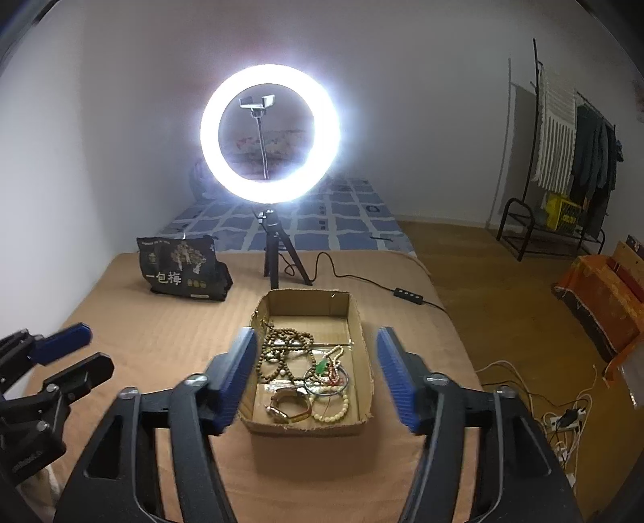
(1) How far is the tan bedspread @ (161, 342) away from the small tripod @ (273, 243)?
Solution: 308 mm
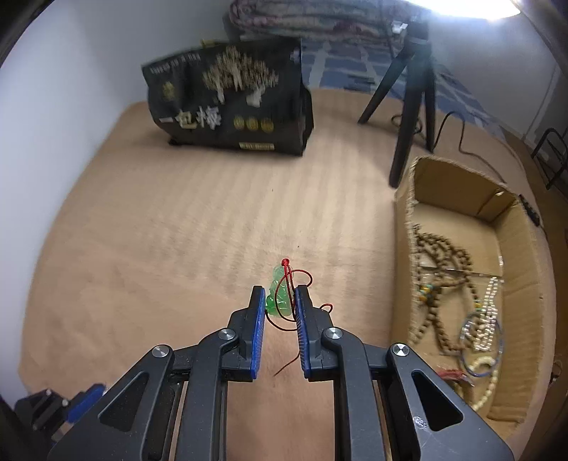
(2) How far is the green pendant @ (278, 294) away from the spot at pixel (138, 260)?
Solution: 183 mm
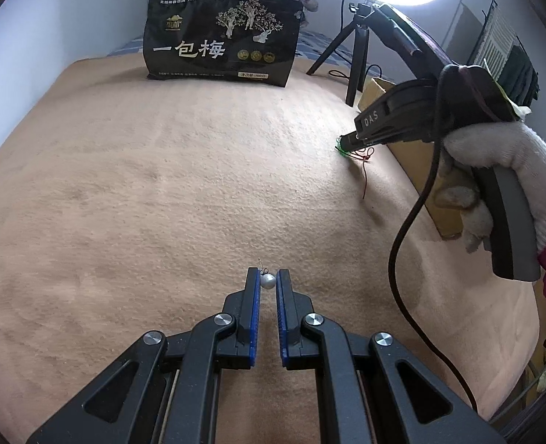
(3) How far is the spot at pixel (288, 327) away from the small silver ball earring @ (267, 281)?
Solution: 44 mm
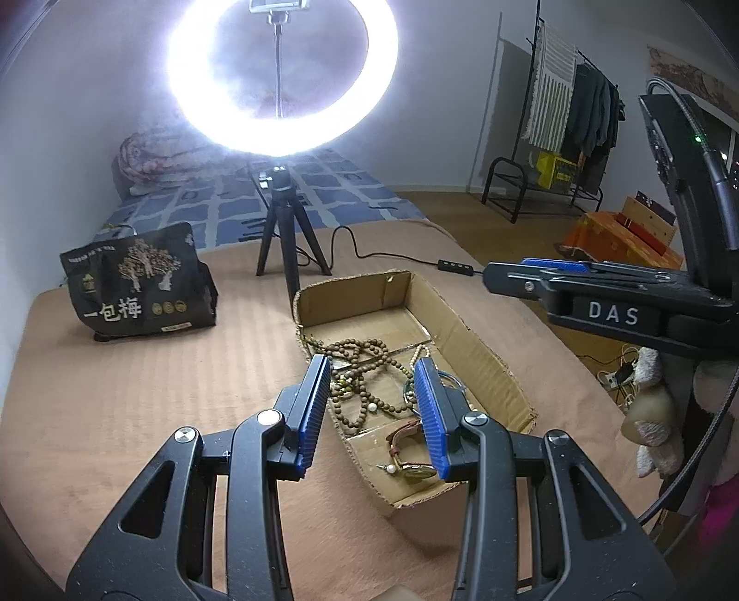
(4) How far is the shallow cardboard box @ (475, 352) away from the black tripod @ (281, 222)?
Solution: 280 mm
